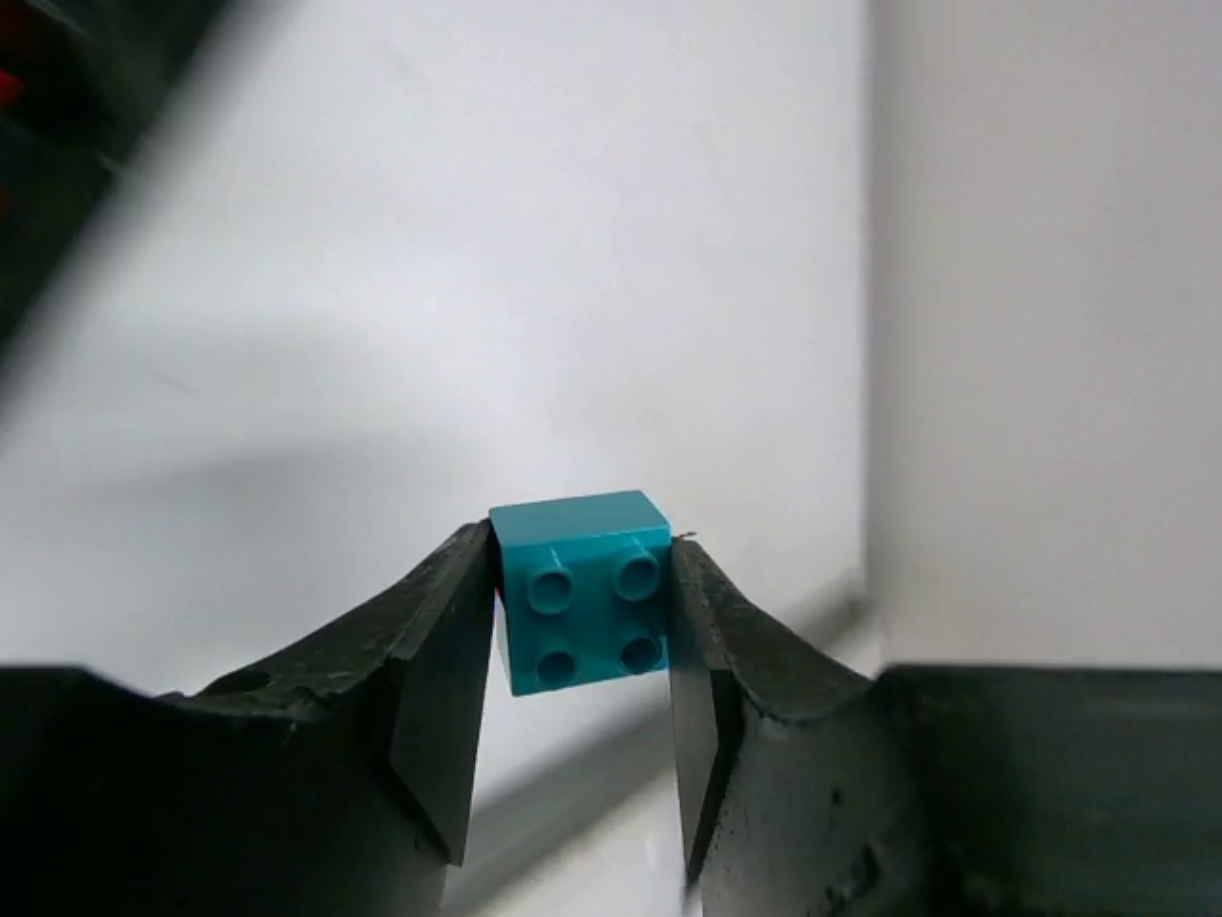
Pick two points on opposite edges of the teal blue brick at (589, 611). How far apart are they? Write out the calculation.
Real size ≈ 3.5 cm
Edge pixels: (576, 497), (598, 681)
Size in pixels = √((598 − 576)² + (681 − 497)²) = 185 px
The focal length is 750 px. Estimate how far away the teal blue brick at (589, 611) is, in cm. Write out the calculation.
Depth = focal length × real size ÷ size in pixels = 750 × 3.5 ÷ 185 = 14.2 cm
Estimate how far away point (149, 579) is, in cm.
28.6
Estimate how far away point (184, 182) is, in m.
0.287
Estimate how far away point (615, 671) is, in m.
0.140
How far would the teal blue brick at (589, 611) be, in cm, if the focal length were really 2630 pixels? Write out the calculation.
Depth = focal length × real size ÷ size in pixels = 2630 × 3.5 ÷ 185 = 49.8 cm
